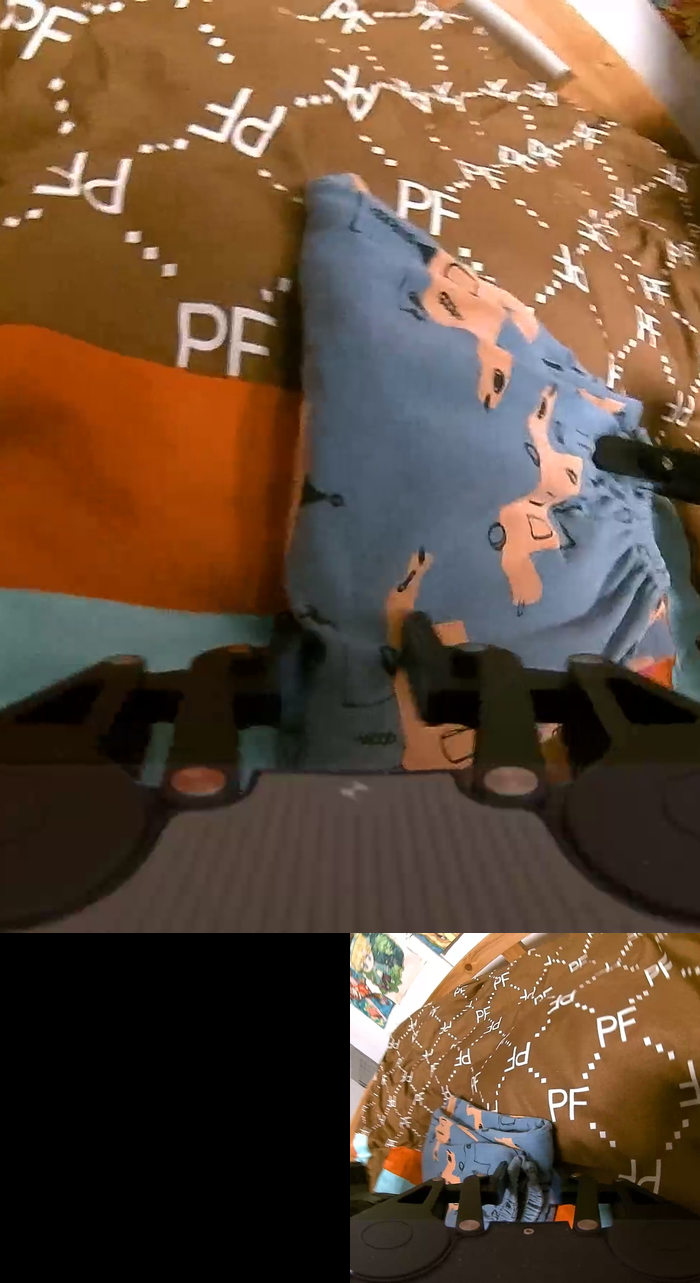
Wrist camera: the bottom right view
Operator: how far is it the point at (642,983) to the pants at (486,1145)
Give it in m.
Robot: about 0.190 metres
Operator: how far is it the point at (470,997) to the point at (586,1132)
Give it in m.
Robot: about 0.387 metres
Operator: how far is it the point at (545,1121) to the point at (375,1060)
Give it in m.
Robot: about 1.405 metres
